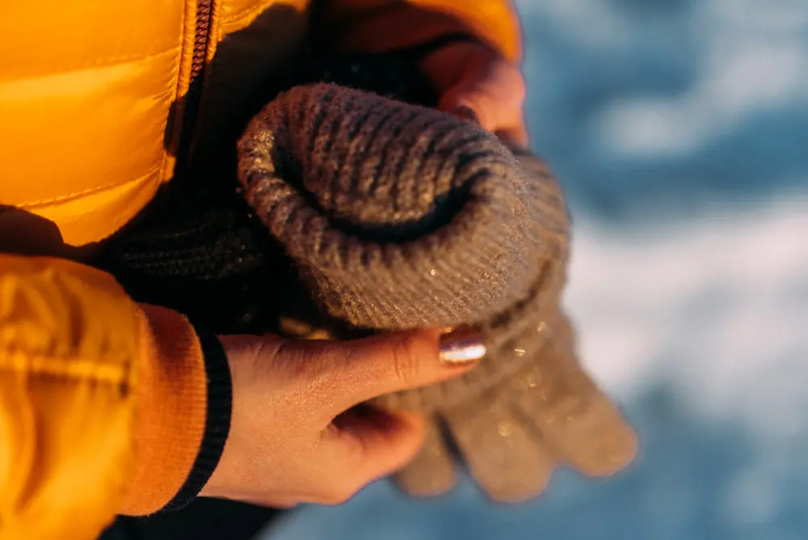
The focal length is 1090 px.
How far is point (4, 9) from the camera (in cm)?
38.3
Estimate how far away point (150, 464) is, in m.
0.44
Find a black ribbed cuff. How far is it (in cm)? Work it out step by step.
Location: (212, 421)
Endpoints: (186, 505), (216, 337)
Size in pixels = √((216 - 186)² + (505 - 337)²) = 171 px
Physical size ≈ 7.0 cm
Depth = focal length · physical size / size in pixels = 1090 · 7.0 / 171 = 44.6 cm
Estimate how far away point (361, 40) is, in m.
0.59
